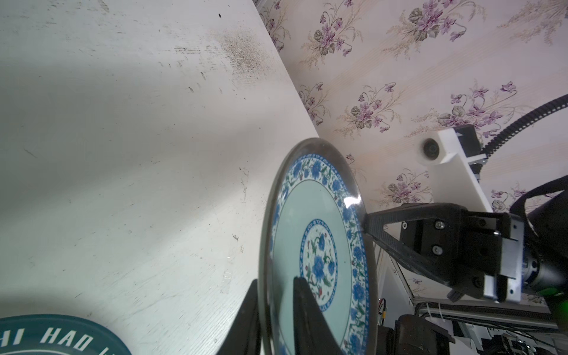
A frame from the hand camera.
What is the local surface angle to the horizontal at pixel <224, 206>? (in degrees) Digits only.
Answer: 0
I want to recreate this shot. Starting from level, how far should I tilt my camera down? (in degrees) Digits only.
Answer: 42
